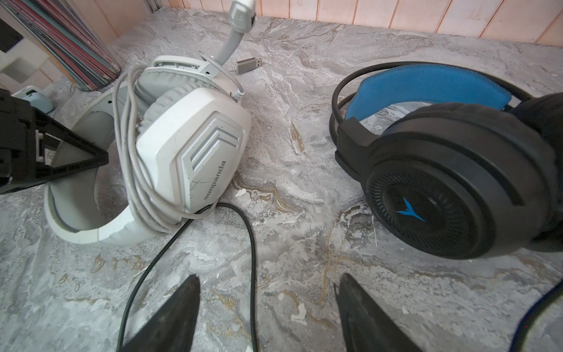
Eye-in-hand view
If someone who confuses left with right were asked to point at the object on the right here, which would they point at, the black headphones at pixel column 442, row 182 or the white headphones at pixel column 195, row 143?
the white headphones
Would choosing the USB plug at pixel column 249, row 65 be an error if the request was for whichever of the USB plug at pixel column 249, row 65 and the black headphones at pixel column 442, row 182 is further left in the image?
no
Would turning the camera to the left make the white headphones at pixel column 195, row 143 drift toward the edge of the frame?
no
